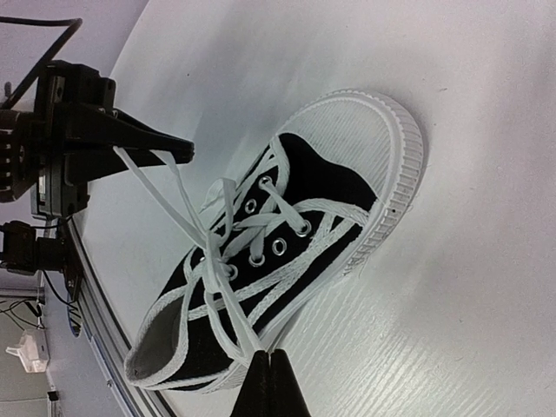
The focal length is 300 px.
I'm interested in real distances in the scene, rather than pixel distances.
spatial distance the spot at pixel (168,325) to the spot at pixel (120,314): 23 centimetres
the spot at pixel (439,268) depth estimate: 15 centimetres
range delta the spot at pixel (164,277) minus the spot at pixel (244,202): 12 centimetres
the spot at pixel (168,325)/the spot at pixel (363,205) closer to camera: The spot at pixel (363,205)
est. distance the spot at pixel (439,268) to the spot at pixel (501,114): 10 centimetres
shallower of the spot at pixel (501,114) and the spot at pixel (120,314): The spot at pixel (501,114)
